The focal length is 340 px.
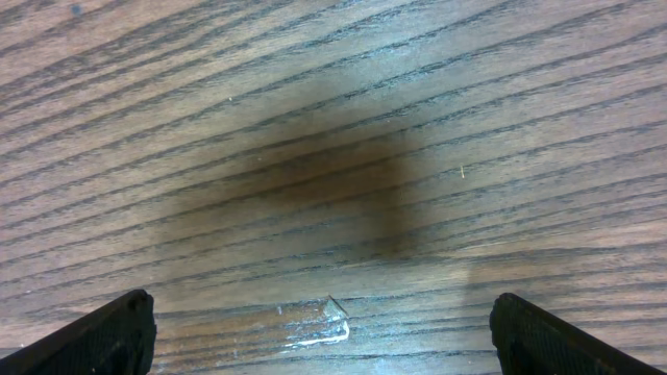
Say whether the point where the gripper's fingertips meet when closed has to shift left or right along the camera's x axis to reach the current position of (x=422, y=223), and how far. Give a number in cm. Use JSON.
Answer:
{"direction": "right", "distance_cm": 3.1}

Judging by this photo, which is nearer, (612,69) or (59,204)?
(612,69)

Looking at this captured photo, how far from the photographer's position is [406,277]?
0.116 meters

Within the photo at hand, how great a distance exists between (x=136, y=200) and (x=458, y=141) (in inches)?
4.42

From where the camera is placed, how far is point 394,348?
0.120m

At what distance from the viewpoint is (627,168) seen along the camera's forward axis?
10.6 centimetres

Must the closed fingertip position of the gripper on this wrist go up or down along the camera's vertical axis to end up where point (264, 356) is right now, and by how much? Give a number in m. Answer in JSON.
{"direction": "down", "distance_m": 0.028}

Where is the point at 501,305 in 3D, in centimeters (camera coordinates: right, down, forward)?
(4.6, 3.2, 9.1)

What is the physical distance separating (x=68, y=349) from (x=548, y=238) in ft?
0.432

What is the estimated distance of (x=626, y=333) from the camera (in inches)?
4.46

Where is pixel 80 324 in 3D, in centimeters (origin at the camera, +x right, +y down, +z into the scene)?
(-5.3, 3.0, 7.2)

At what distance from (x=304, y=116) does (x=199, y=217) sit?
0.051m

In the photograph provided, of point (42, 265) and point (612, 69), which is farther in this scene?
point (42, 265)

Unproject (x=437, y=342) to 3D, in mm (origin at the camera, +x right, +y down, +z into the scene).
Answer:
(38, 55, 119)

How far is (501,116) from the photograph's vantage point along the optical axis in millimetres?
106

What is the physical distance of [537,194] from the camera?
0.109m

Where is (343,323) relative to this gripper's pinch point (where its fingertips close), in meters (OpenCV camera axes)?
(0.005, 0.014, 0.026)

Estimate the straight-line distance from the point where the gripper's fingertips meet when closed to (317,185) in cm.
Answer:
4.0

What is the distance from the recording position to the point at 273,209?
116mm

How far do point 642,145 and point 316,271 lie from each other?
0.365ft

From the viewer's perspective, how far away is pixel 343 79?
10.8cm

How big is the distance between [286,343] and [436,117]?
9.5 centimetres

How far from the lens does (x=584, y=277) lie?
0.112 meters

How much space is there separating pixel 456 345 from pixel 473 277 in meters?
0.026
